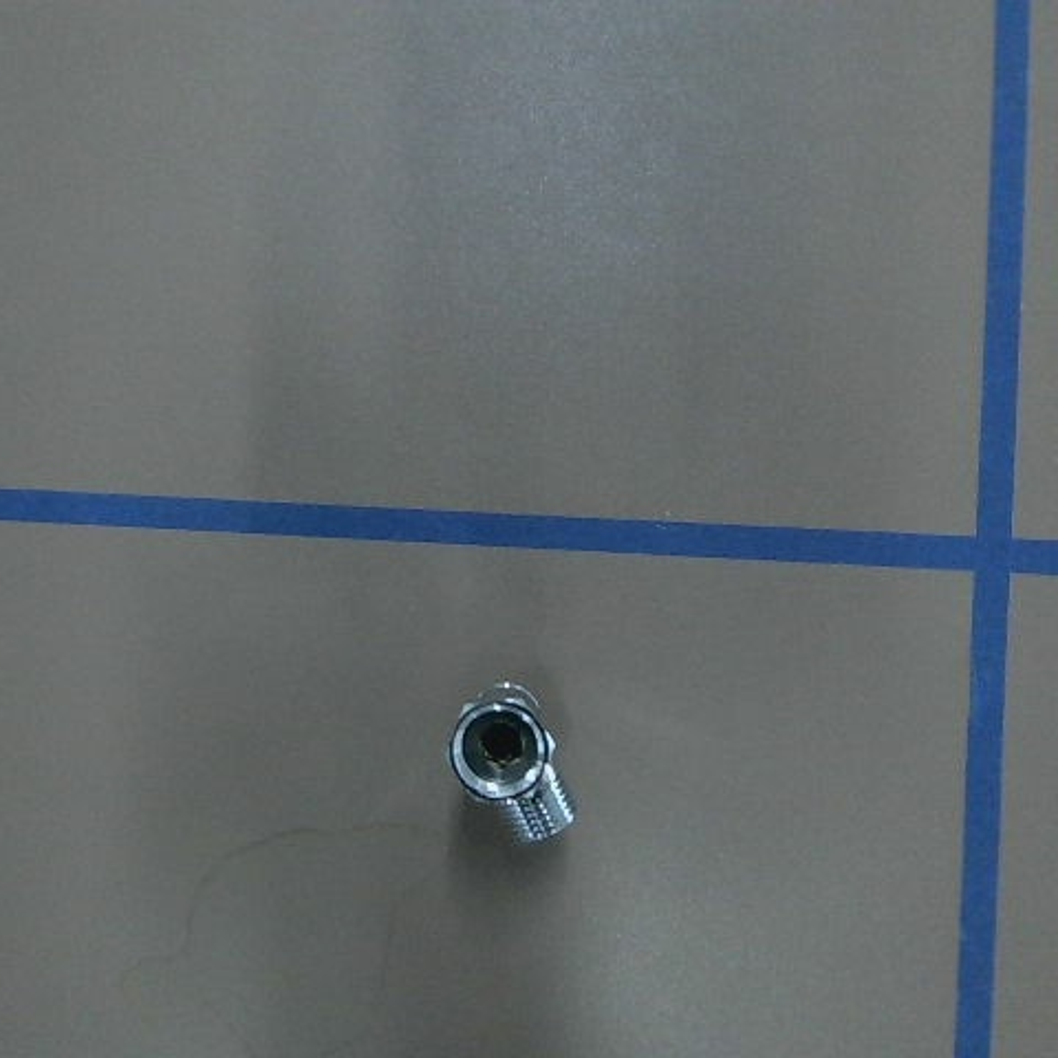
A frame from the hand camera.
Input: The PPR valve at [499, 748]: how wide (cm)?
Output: It measures about 2.5 cm.
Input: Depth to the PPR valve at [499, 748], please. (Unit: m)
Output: Somewhere near 0.260 m.
